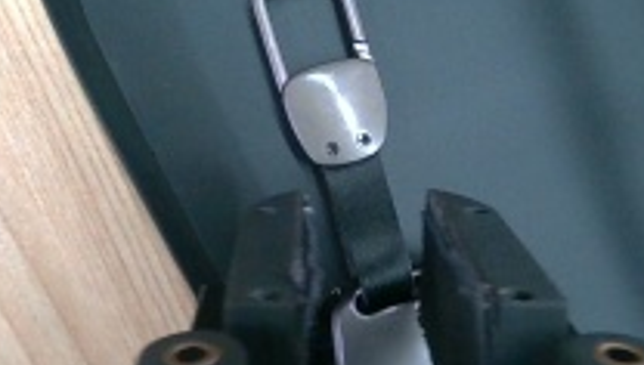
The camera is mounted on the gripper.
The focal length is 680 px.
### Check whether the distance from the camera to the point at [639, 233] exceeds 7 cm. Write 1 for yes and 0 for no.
1

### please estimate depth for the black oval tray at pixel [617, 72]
From the viewpoint of this photo, the black oval tray at pixel [617, 72] is 15 cm away.

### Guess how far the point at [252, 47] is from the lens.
Measured from the camera, the point at [252, 47] is 15 cm away.

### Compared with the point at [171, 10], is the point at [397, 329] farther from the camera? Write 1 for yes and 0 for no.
0

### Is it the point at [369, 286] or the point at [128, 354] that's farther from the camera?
Checking the point at [369, 286] against the point at [128, 354], the farther from the camera turns out to be the point at [128, 354].

